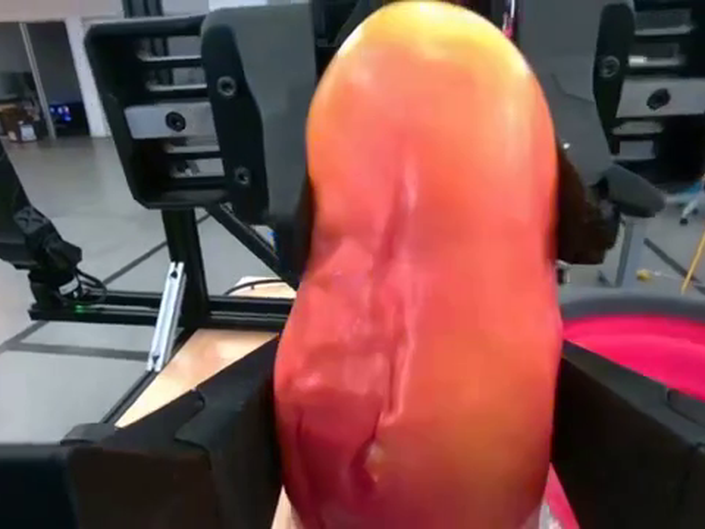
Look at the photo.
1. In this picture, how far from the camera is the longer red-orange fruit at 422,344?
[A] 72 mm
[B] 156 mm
A
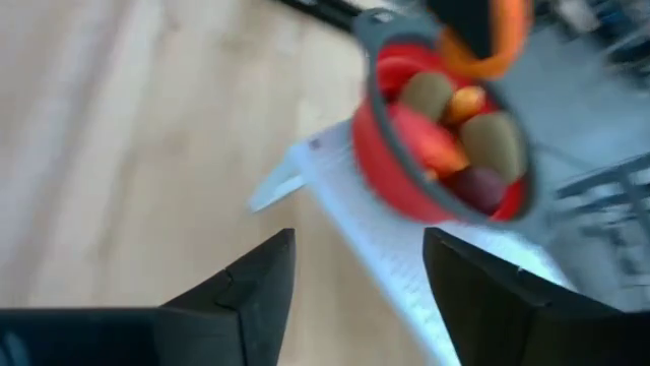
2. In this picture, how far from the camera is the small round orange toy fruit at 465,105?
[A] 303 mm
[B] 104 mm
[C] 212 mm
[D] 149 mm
A
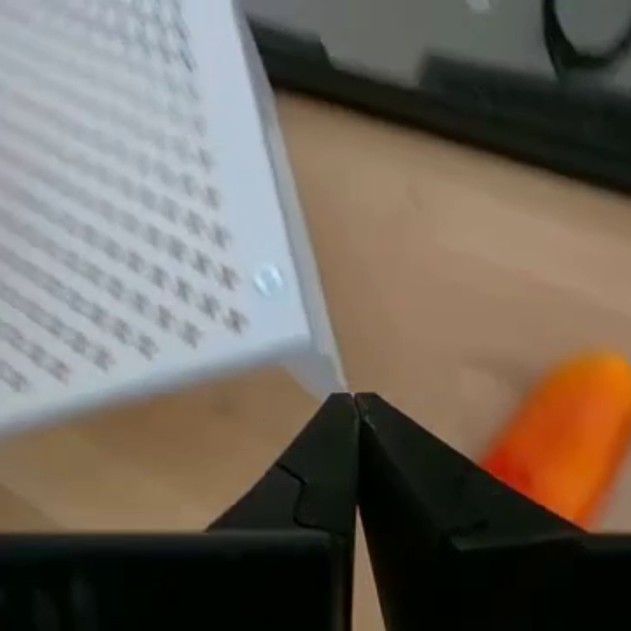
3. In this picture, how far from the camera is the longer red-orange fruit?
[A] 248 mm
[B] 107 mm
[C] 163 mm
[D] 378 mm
A
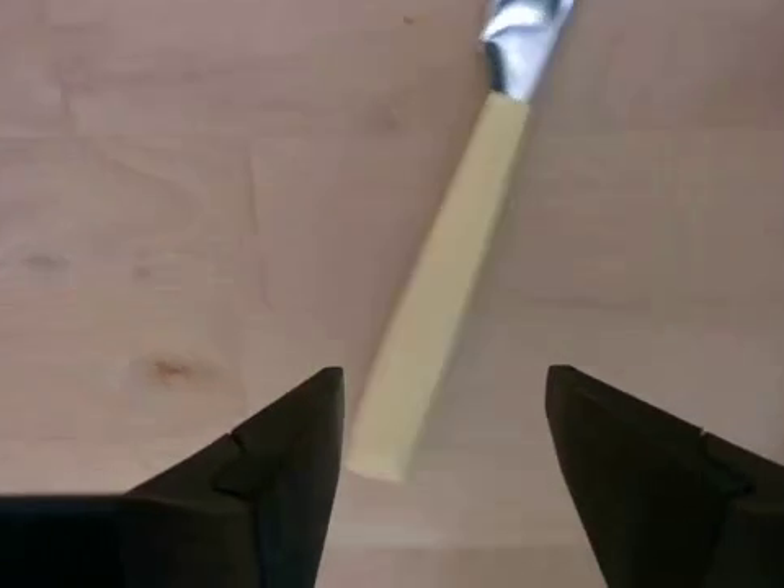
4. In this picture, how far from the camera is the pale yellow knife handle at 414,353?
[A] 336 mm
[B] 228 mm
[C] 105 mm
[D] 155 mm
D
